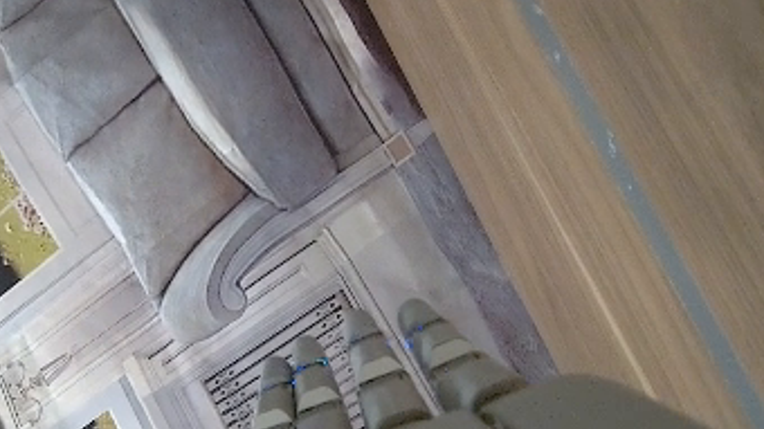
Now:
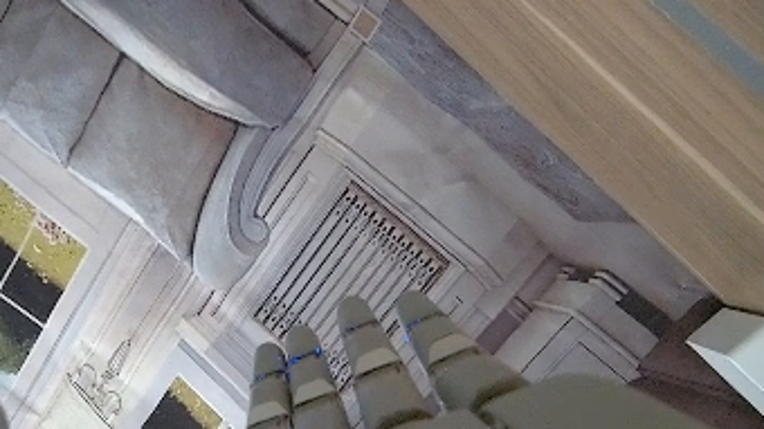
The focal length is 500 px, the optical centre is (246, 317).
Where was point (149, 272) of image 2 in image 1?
[114, 296]
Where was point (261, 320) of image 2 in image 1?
[210, 389]
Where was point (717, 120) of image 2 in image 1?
[699, 403]
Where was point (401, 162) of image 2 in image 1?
[392, 291]
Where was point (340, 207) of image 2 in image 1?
[322, 310]
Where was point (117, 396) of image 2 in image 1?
[40, 407]
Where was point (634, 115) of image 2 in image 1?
[622, 355]
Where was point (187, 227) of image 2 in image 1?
[167, 268]
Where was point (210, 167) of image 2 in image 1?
[209, 219]
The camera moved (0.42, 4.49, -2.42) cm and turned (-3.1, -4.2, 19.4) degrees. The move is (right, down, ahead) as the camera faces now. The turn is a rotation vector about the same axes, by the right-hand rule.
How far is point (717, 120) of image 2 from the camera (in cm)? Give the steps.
Same point in image 1: (699, 403)
Lens distortion: small, but non-square pixels can throw off triangulation
Depth ≈ 29.8 cm
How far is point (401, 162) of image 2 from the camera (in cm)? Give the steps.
Same point in image 1: (392, 291)
Lens distortion: small, but non-square pixels can throw off triangulation
Depth ≈ 54.8 cm
